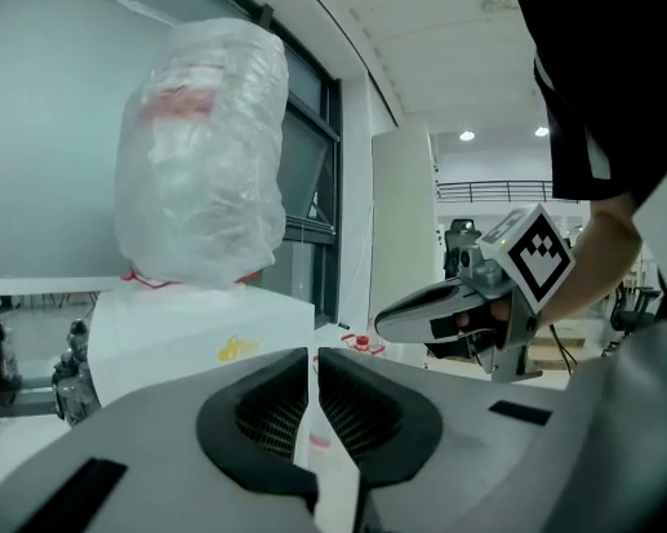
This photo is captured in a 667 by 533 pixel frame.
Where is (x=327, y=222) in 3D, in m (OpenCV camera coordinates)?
(-0.050, -0.362, 1.570)

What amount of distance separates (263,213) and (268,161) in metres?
0.09

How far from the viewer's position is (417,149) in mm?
1248

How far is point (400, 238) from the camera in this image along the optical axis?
1347mm

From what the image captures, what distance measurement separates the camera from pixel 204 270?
0.711ft

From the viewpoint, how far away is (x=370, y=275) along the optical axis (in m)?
1.46

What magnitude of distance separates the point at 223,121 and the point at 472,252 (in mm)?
323

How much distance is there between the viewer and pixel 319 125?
128.6cm

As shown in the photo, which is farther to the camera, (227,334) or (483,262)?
(227,334)

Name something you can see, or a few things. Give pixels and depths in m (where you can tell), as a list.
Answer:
- white box (196, 332): 0.163 m
- clear plastic bag (201, 154)

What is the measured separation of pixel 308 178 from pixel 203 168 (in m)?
1.38

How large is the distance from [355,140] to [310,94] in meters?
0.61

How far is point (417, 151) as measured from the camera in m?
1.25

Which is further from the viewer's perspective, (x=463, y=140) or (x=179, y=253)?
(x=463, y=140)

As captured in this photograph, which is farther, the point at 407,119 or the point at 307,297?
the point at 407,119

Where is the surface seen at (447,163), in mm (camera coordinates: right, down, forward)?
(3526, -3074, 5113)

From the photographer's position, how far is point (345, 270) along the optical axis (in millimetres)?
1565

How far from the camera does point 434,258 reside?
1240 millimetres
